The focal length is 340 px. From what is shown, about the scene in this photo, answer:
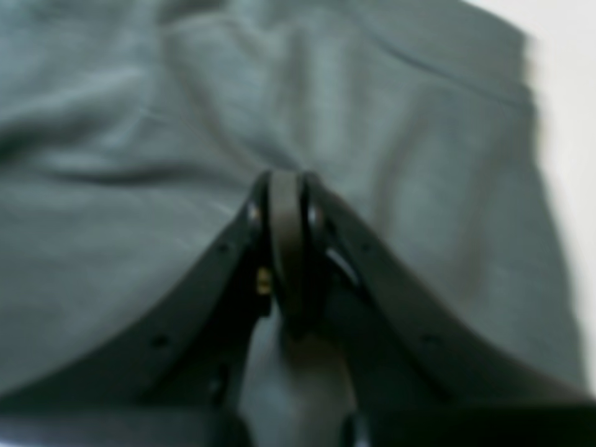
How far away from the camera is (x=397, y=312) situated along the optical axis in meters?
0.06

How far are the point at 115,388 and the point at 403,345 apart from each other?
0.147ft

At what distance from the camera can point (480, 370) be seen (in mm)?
52

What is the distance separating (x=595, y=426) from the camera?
0.04 m

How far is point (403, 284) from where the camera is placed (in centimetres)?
7.0

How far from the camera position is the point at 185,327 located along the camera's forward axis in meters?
0.06

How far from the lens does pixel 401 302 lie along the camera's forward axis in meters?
0.07

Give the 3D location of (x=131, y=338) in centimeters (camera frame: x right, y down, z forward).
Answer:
(-2.8, 2.0, 5.8)

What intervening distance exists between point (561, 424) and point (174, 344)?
0.05m

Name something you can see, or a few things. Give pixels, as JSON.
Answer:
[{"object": "t-shirt", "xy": [87, 124]}]

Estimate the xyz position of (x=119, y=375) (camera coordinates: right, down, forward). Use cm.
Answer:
(-2.7, 2.3, 5.1)

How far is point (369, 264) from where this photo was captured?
0.248ft

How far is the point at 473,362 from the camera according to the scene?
5.3 cm
